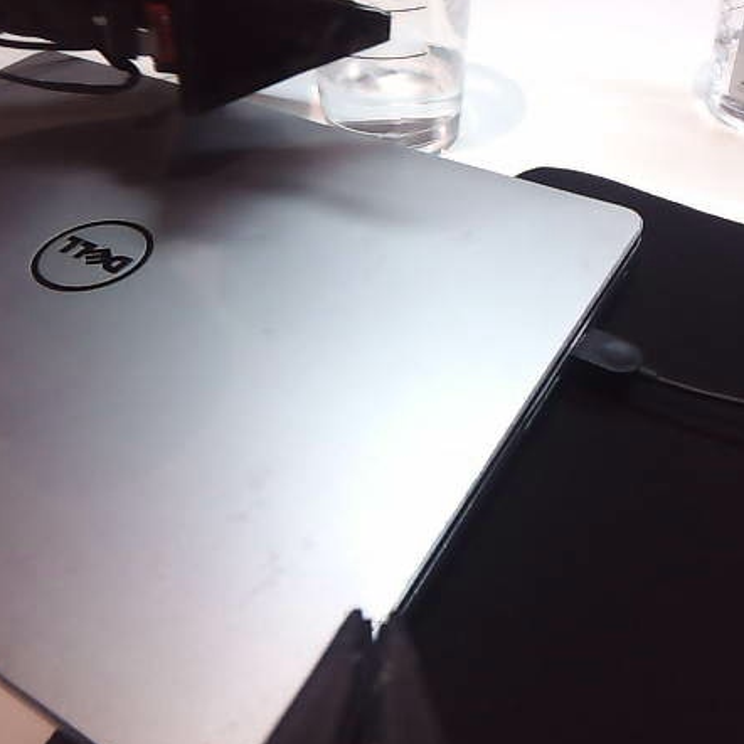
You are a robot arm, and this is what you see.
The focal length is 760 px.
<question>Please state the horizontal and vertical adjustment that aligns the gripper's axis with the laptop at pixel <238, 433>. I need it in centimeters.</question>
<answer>left 5.1 cm / down 4.7 cm</answer>
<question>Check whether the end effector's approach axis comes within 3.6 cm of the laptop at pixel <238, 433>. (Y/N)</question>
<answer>N</answer>
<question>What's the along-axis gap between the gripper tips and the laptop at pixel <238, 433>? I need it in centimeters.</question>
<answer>10.1 cm</answer>
